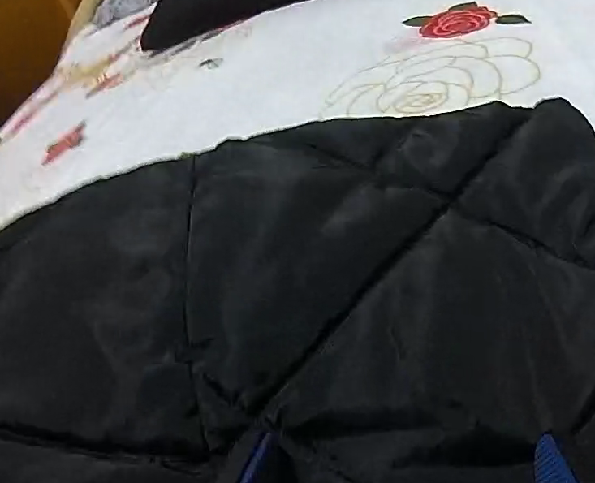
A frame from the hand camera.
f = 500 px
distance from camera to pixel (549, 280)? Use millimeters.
117
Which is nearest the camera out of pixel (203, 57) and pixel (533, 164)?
pixel (533, 164)
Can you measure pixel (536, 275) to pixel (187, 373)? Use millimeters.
99
